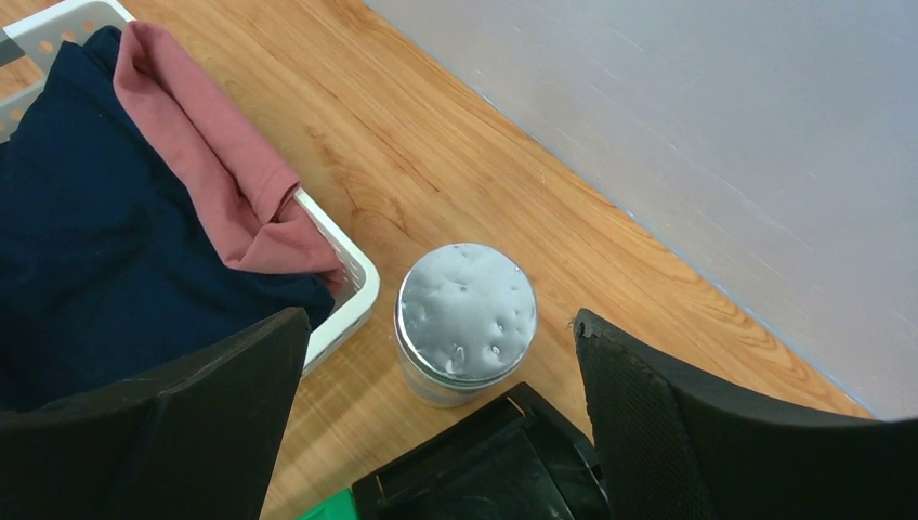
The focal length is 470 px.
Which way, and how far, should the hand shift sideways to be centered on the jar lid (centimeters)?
1.1 to the right
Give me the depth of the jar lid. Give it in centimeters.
18.3
